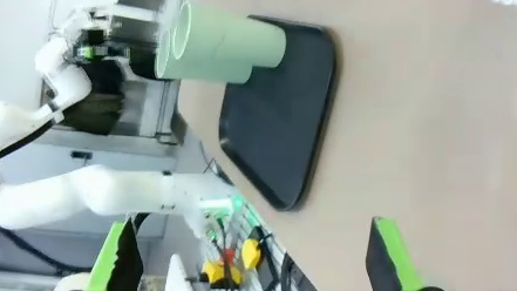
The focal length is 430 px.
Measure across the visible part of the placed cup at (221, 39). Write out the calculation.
Physical size ≈ 17.4 cm
Edges: (173, 28), (283, 54)
Size in the image = √((283 - 173)² + (54 - 28)²) = 113 px
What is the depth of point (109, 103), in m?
4.265
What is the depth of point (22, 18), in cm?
384.6
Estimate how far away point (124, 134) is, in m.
4.732
